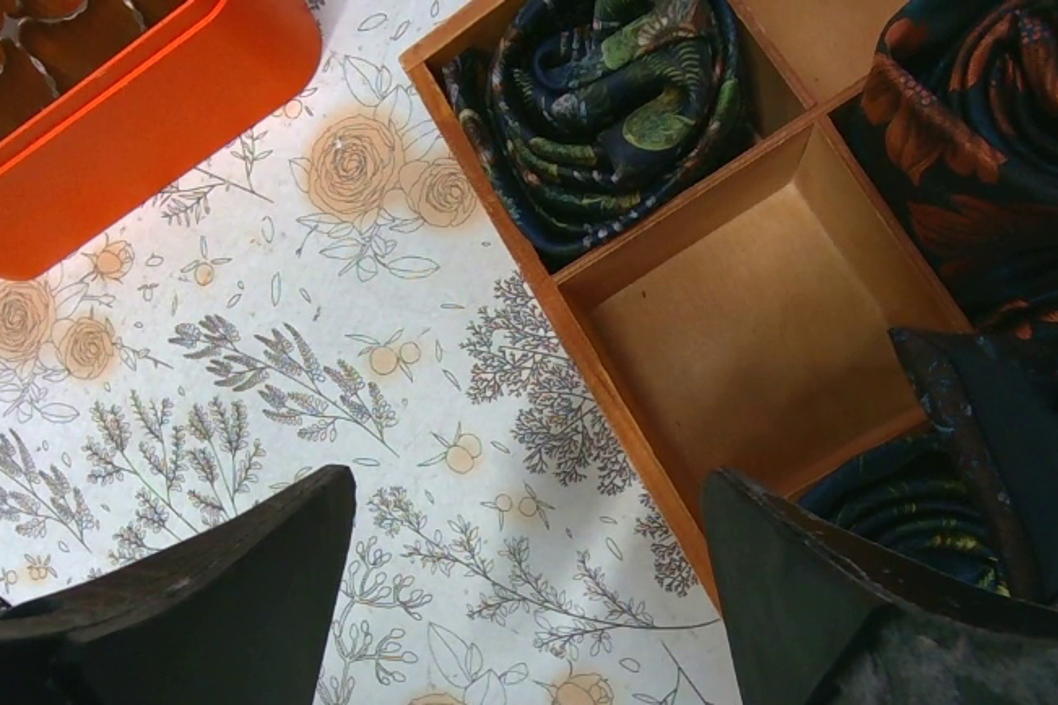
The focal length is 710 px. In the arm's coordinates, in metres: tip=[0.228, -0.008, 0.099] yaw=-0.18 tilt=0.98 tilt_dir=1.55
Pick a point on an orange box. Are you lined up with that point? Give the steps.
Orange box: pixel (220, 64)
Spot straight below the gripper: (597, 473)
Error right in the image ≈ -0.127 m
Error up in the image ≈ 0.147 m
Image right, in the arm's axes = (cos(yaw), sin(yaw)) = (cos(-0.18), sin(-0.18)) = (0.984, -0.179)
Image up, in the arm's axes = (-sin(yaw), cos(yaw)) = (0.179, 0.984)
Move = error right × image right + error up × image up = -0.127 × (0.984, -0.179) + 0.147 × (0.179, 0.984) = (-0.099, 0.167) m
Goal = tip + move = (0.228, -0.008) + (-0.099, 0.167) = (0.129, 0.159) m
Length of the move = √((-0.099)² + 0.167²) = 0.194 m
Lined up (within 0.02 m)? 0.194 ≥ 0.02, so no
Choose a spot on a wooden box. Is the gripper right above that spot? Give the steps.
Wooden box: pixel (722, 315)
Spot straight below the gripper: (597, 473)
Error right in the image ≈ 0.043 m
Error up in the image ≈ 0.052 m
Image right, in the arm's axes = (cos(yaw), sin(yaw)) = (cos(-0.18), sin(-0.18)) = (0.984, -0.179)
Image up, in the arm's axes = (-sin(yaw), cos(yaw)) = (0.179, 0.984)
Move = error right × image right + error up × image up = 0.043 × (0.984, -0.179) + 0.052 × (0.179, 0.984) = (0.052, 0.043) m
Goal = tip + move = (0.228, -0.008) + (0.052, 0.043) = (0.280, 0.035) m
Length of the move = √(0.052² + 0.043²) = 0.067 m
Lined up (within 0.02 m)? 0.067 ≥ 0.02, so no
